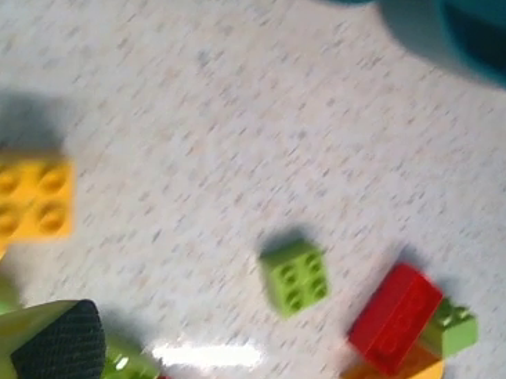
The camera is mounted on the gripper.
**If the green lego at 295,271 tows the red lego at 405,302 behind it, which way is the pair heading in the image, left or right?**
left

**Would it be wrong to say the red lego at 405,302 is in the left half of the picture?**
yes

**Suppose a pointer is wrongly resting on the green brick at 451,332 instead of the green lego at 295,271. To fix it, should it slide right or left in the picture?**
left

